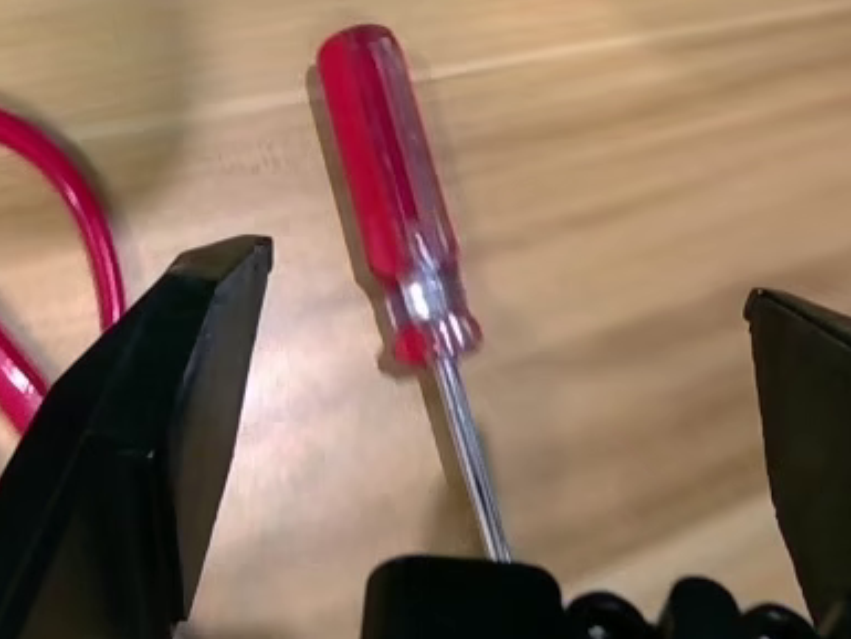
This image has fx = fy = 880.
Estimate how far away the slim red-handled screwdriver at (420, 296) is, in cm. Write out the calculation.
Physical size ~ 1.8 cm
Edges: (388, 305), (460, 285)
Size in the image = sqrt((460 - 388)**2 + (305 - 285)**2) = 75 px
Depth = focal length * physical size / size in the image = 880 * 1.8 / 75 = 21.1 cm
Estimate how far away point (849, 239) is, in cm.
25.3
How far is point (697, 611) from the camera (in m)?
0.06
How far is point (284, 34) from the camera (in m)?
0.23
